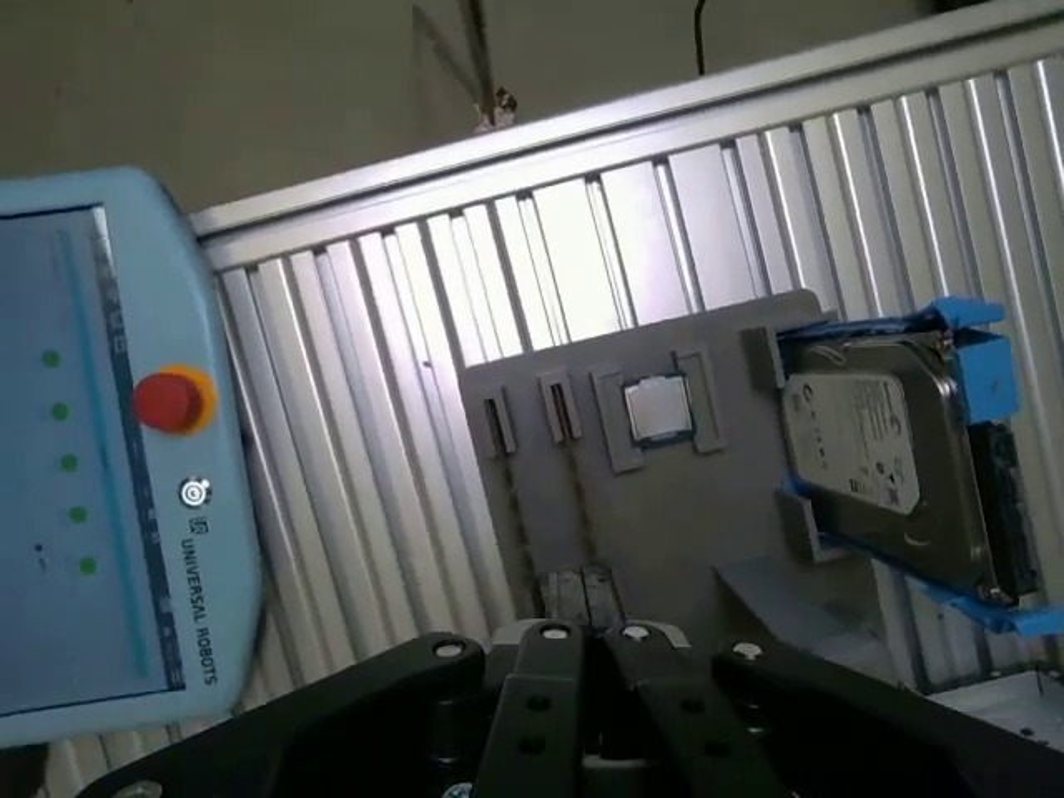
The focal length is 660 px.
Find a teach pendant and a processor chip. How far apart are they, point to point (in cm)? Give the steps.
Teach pendant: pixel (100, 448), depth ≈ 34.4 cm
Processor chip: pixel (660, 409), depth ≈ 35.7 cm
Difference across the image ≈ 29.9 cm
Depth difference = 35.7 - 34.4 = 1.3 cm
Total distance = √(difference across the image² + depth difference²) = √(29.9² + 1.3²) = 29.9 cm
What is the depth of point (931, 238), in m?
0.373
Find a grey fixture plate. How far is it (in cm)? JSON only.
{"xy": [665, 516], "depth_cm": 37.2}
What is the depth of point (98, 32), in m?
1.133
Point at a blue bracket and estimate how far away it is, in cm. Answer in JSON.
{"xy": [986, 378], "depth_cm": 21.7}
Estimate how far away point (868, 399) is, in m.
0.272
